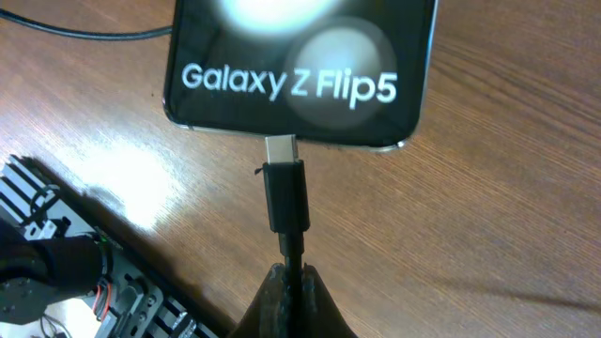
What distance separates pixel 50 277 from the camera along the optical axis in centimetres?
26.1

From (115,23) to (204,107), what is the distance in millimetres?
432

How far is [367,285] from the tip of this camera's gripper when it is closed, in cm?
21.6

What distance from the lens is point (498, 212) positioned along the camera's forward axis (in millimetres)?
265

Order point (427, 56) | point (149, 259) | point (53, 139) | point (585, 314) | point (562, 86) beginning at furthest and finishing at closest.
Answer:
point (53, 139) → point (149, 259) → point (562, 86) → point (585, 314) → point (427, 56)

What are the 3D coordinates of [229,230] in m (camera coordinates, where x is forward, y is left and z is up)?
(0.329, 0.074, -0.067)

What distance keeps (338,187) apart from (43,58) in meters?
0.465

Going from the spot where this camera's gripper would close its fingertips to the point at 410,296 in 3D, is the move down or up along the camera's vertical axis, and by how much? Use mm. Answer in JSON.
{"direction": "down", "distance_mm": 81}

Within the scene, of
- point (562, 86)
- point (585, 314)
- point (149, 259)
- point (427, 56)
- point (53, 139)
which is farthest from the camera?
point (53, 139)

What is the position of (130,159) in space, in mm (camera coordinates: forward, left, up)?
(375, 208, 11)

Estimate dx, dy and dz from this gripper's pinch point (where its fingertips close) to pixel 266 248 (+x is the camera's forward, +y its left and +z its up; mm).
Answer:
(221, 33, -48)

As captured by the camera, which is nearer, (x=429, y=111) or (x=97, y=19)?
(x=429, y=111)

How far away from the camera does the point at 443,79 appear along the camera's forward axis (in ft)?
0.955

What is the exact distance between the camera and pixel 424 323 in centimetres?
27.0

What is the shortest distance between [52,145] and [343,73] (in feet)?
1.577

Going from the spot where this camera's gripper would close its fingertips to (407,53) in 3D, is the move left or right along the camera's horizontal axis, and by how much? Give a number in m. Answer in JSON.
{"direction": "right", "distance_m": 0.027}

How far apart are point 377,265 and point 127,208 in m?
0.296

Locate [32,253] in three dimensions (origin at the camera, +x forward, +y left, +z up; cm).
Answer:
(24.6, 21.7, -6.9)

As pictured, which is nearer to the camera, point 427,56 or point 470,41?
point 427,56

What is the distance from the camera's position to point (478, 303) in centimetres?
26.1

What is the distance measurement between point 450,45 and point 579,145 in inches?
5.54

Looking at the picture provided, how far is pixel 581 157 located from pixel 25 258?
0.461 meters

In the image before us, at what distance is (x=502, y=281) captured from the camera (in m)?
0.258

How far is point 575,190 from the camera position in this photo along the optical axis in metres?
0.253

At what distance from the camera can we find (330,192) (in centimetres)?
30.6

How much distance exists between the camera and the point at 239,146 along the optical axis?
13.33 inches

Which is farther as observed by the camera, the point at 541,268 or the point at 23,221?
the point at 23,221
